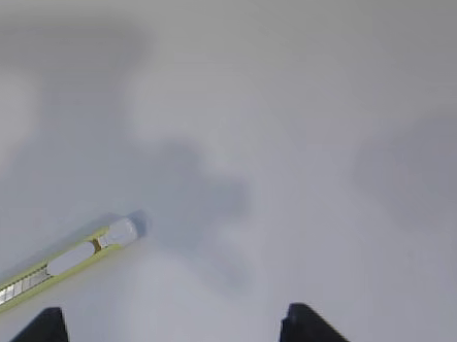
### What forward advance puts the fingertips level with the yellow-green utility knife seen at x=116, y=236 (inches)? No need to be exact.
About 6 inches along the axis.

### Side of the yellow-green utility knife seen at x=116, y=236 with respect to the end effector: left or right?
Left.

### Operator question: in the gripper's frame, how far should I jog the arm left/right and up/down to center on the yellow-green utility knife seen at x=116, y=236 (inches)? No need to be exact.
You'd move 1 inch to the left and 2 inches down.

